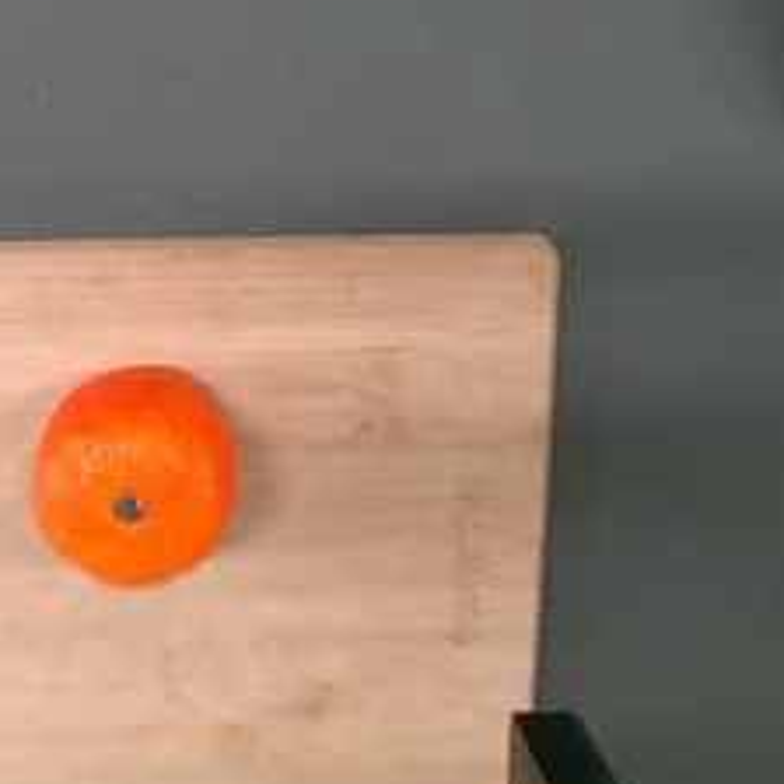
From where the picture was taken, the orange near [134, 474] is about 17 inches away.
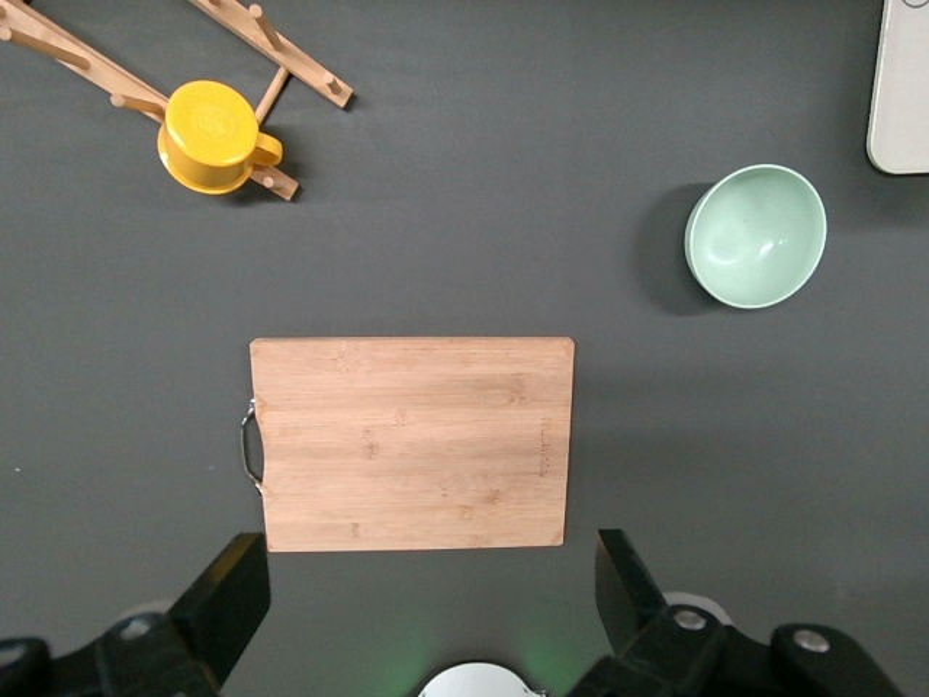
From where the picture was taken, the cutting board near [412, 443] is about 24 inches away.
